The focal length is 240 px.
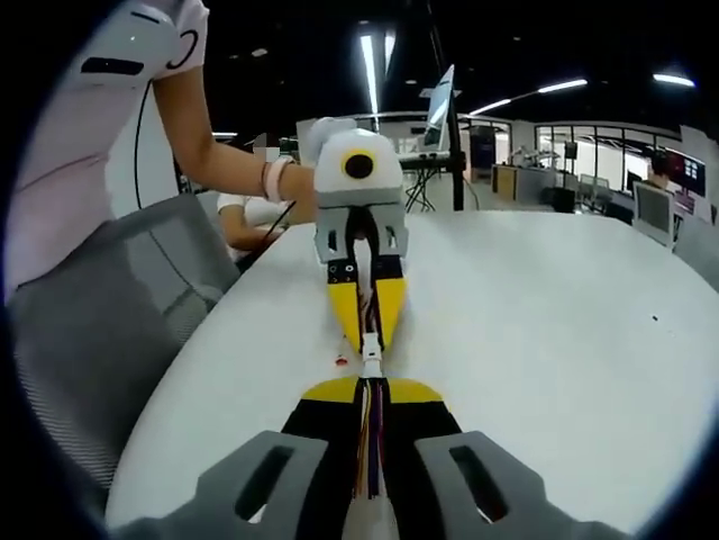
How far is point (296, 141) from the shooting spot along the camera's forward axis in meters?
5.233

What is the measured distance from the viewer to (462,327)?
20.7 centimetres

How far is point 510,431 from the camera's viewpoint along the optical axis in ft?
0.353

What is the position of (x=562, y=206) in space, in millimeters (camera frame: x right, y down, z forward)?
(3805, -1318, 3316)

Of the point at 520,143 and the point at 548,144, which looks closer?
the point at 548,144

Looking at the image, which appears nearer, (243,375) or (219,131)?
(243,375)

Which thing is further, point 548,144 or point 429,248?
point 548,144

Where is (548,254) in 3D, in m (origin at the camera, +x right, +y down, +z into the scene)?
(0.314, -0.033, 0.321)

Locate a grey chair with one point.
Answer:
(101, 315)

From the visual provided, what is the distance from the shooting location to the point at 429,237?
424 millimetres

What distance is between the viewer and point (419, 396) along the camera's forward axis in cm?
8.8

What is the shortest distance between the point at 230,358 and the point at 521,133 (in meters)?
7.225

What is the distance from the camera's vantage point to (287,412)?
143 millimetres

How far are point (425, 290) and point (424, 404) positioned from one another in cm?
19.5

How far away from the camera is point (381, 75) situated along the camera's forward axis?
337.1 centimetres

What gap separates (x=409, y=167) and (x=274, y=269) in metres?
0.410

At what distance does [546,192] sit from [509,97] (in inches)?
100.28

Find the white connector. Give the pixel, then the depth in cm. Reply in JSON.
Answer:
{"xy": [371, 362], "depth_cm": 13.2}

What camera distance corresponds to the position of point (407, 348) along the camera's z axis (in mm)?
194
